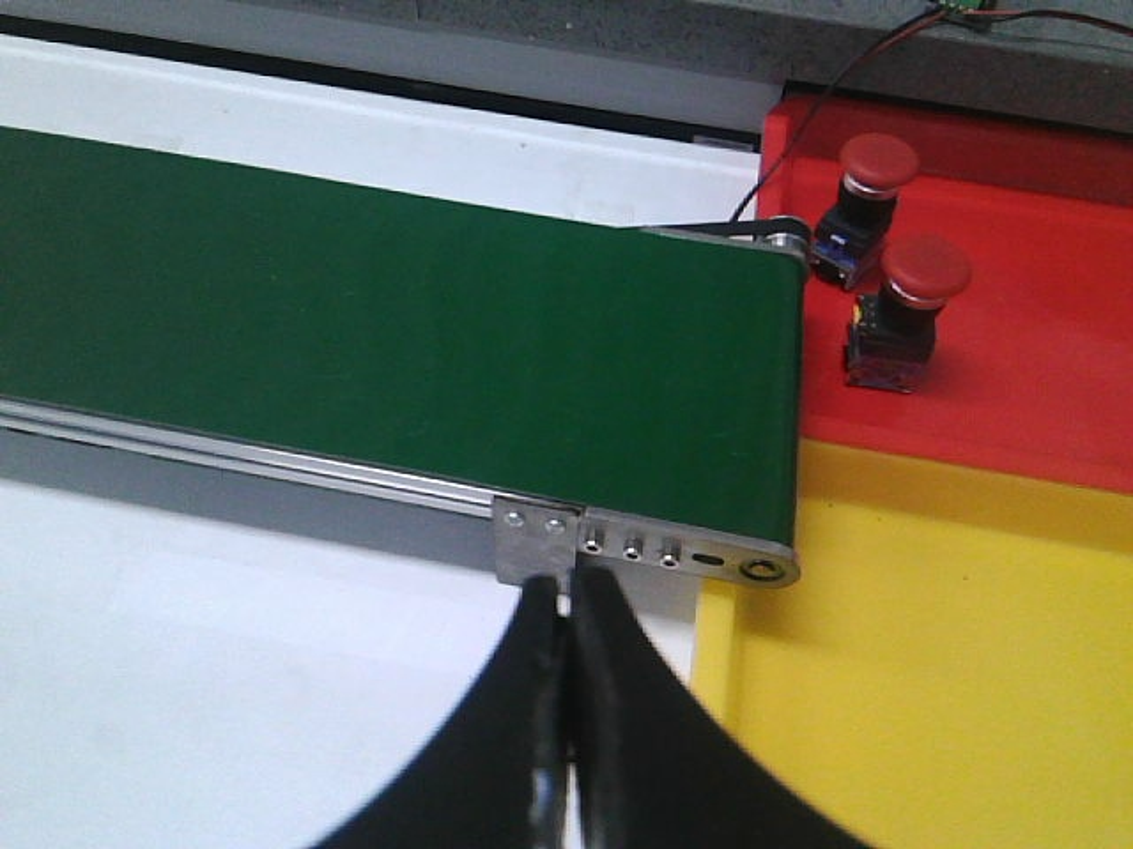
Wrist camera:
Prompt: Does the red button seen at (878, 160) exceed the width that fits between gripper fingers opened to 3 in? Return a boolean.
Response: false

Prompt: If the red button seen at (878, 160) had to go to where the red tray seen at (1024, 393) is, what would the move be in the camera's left/right, up/down and forward/back directions? (Unit: inches)
Response: right 3.1 in, then down 4.5 in, then forward 0.6 in

Prompt: Judging by the image, which way, down or up, should the yellow tray seen at (933, 688) go to reach the red button?
Response: up

